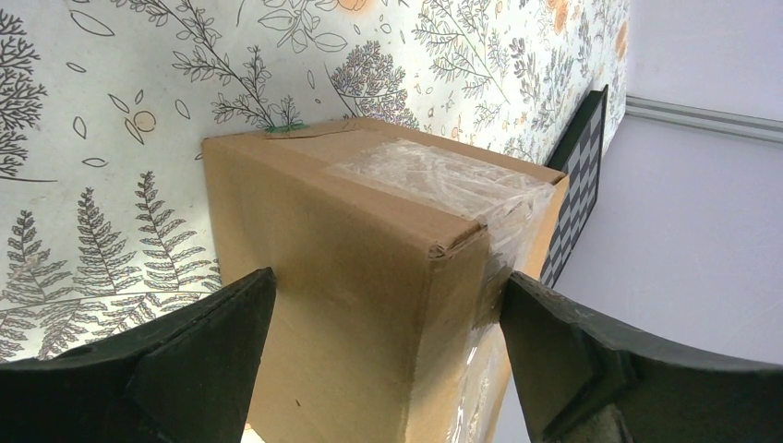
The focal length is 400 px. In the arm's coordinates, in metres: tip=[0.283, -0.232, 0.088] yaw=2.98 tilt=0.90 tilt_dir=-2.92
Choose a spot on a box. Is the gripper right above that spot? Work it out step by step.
Box: pixel (390, 216)
Going straight down, the gripper lands at: (387, 275)
Gap right in the image ≈ -0.018 m
Gap up in the image ≈ 0.040 m
Image right, in the arm's axes = (cos(yaw), sin(yaw)) = (cos(2.98), sin(2.98)) = (-0.987, 0.161)
Image up, in the arm's axes = (-sin(yaw), cos(yaw)) = (-0.161, -0.987)
Move = gap right · image right + gap up · image up = -0.018 · (-0.987, 0.161) + 0.040 · (-0.161, -0.987) = (0.011, -0.042) m
New position = tip + move = (0.283, -0.232) + (0.011, -0.042) = (0.294, -0.274) m
Length of the move = √(0.011² + (-0.042)²) = 0.043 m
Lined up (within 0.02 m)? 0.043 ≥ 0.02, so no
